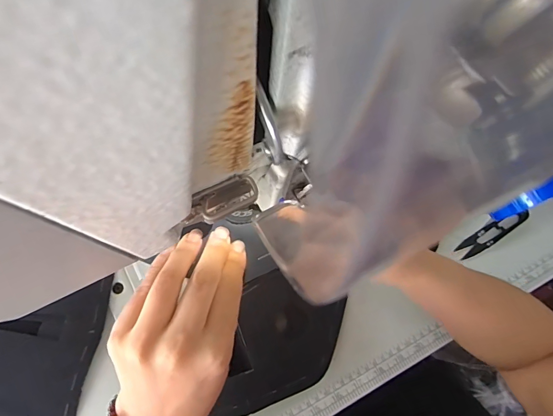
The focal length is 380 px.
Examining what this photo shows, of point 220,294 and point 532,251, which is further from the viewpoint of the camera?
point 532,251

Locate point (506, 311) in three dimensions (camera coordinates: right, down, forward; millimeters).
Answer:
(185, 83, 306)

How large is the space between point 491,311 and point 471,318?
21 millimetres

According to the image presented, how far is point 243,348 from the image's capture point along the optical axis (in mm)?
373

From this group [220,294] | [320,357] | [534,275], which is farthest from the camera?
[534,275]

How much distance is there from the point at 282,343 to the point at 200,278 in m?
0.20

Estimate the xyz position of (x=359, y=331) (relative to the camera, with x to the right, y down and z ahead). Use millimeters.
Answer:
(91, 135, 416)

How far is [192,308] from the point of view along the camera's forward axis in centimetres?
20.2

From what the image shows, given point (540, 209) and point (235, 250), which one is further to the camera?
point (540, 209)

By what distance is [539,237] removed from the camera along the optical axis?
45.5 cm

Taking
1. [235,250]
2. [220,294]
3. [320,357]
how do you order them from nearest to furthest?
[220,294] < [235,250] < [320,357]

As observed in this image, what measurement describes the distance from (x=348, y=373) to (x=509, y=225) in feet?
0.84

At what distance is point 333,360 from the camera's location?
1.322 feet

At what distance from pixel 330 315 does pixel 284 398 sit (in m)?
0.09

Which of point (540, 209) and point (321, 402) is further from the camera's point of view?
point (540, 209)

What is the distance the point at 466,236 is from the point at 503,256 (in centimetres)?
4.8

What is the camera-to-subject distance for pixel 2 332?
0.35 metres

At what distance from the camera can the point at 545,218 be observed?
459 mm

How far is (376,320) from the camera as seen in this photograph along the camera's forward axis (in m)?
0.42

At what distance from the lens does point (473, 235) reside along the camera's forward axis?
0.45 metres

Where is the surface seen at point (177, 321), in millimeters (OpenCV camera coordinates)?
(-52, 59, 199)

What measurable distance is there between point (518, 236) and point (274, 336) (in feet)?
1.03

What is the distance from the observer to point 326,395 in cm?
39.1
